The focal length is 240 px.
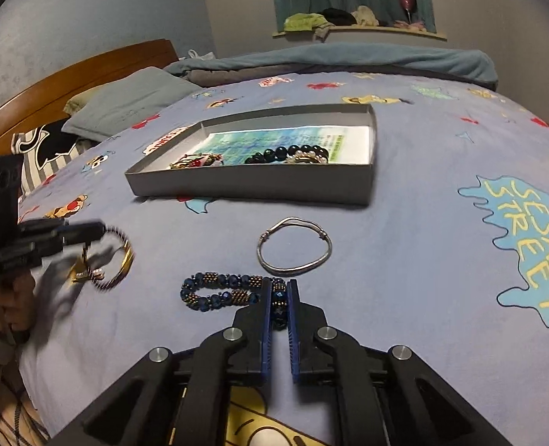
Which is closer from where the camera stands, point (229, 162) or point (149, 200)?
point (149, 200)

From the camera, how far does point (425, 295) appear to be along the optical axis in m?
0.104

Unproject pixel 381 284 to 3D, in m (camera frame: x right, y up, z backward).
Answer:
(0.058, -0.034, -0.118)

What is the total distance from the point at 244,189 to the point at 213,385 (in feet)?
0.563

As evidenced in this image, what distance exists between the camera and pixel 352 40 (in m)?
1.605

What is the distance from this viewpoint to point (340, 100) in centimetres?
46.9

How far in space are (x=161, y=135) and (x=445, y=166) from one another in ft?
2.006

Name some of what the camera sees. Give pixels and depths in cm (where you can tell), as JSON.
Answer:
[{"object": "silver bangle", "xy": [294, 247]}, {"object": "wooden headboard", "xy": [67, 82]}, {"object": "black bead bracelet", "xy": [268, 156]}, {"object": "blue cartoon-print bedspread", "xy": [435, 209], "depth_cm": 14.9}, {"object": "grey shallow box", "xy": [249, 188], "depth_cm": 20.5}]

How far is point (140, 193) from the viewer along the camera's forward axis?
0.276 m

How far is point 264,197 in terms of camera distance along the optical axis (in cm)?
20.5

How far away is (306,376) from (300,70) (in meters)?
1.222

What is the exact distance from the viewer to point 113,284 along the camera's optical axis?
0.515ft

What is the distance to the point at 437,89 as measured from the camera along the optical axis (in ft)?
1.653

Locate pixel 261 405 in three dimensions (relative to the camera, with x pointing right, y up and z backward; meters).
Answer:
(-0.006, -0.083, -0.085)

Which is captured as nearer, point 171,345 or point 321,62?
point 171,345

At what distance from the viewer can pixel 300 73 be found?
38.99 inches

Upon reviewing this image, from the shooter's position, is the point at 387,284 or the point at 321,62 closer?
the point at 387,284

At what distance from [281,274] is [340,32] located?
7.761ft
